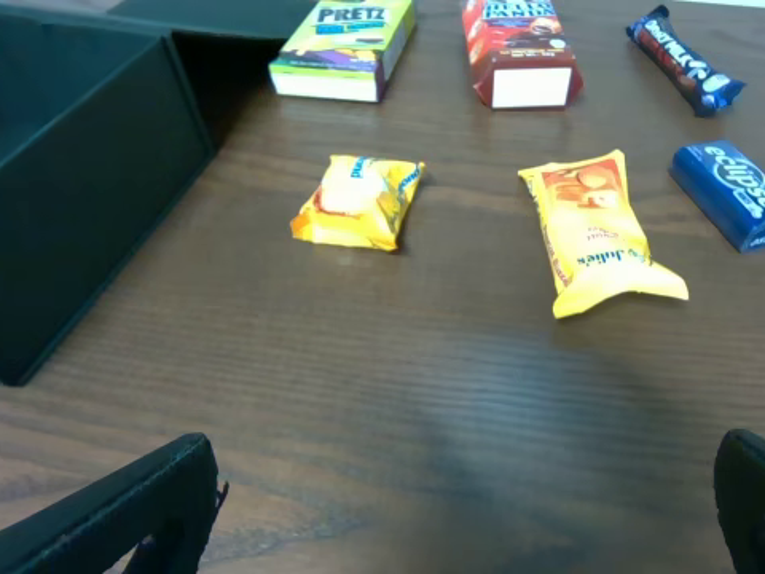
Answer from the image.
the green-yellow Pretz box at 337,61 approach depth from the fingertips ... 33.2 cm
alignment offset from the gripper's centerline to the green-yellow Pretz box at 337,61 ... left by 8.9 cm, then up by 6.3 cm
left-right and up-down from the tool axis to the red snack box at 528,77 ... right by 4.8 cm, then up by 5.3 cm
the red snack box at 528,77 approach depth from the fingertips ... 32.0 cm
